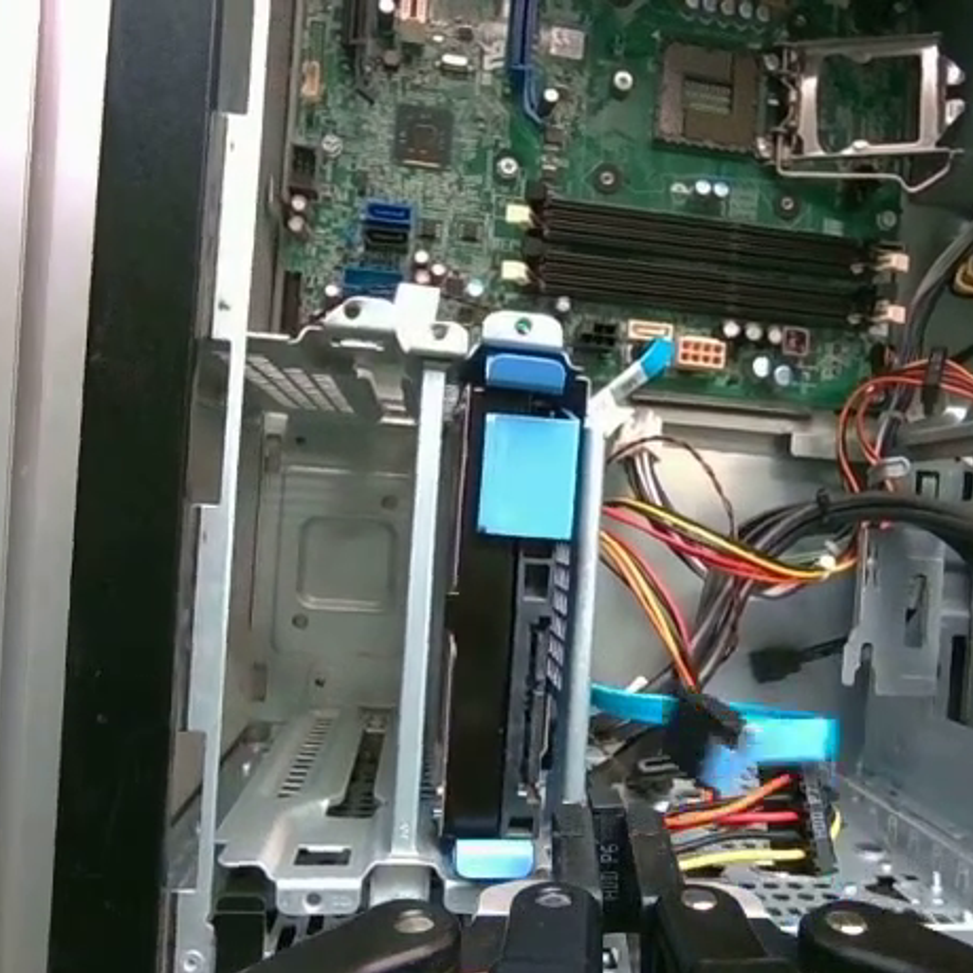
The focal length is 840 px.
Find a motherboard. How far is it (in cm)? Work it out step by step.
Position in the image: (553, 157)
Endpoints: (284, 178), (900, 208)
Apparent size = √((900 - 284)² + (208 - 178)²) = 617 px
True size ≈ 24.2 cm
Depth = focal length × true size / apparent size = 840 × 24.2 / 617 = 32.9 cm
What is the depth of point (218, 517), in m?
0.16
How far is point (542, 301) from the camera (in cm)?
31.8
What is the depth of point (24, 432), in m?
0.31
